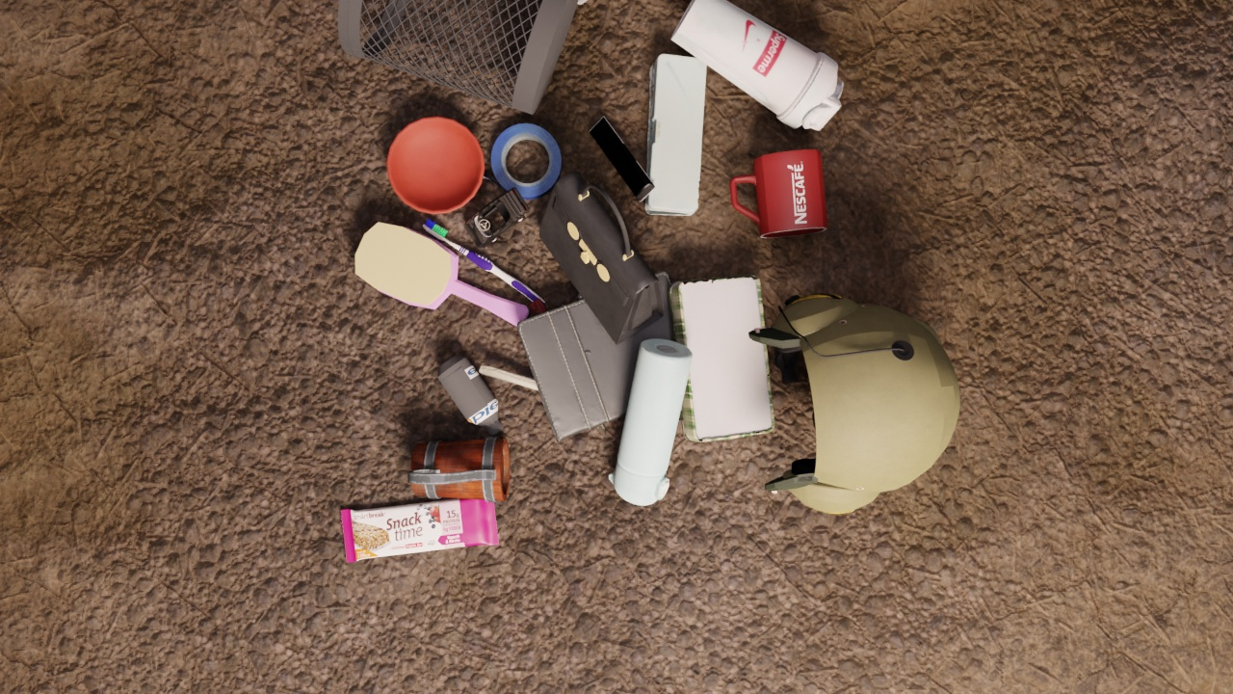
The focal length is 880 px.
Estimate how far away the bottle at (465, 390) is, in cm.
112.3
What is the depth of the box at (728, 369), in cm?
111.8
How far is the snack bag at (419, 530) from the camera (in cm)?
113.9
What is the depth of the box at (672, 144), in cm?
112.6
